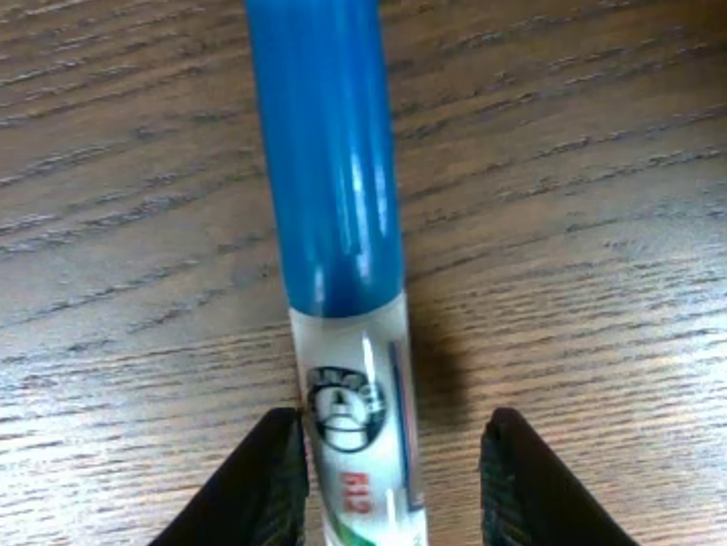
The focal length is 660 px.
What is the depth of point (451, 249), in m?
0.092
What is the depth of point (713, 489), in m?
0.109
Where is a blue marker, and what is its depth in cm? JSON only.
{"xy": [312, 11], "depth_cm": 6.7}
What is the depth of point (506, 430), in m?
0.083
